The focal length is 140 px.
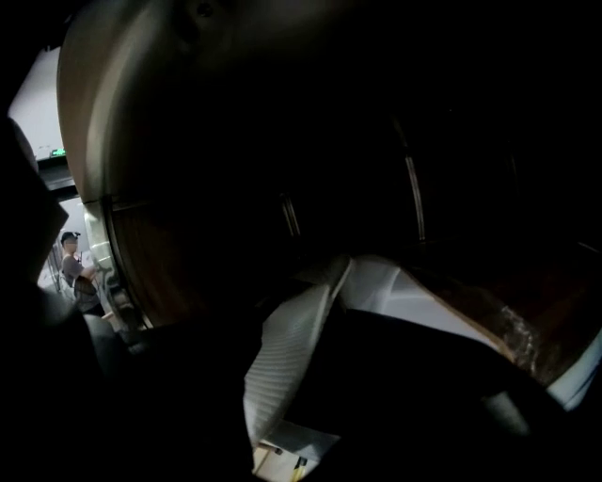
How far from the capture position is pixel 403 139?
10.92 inches
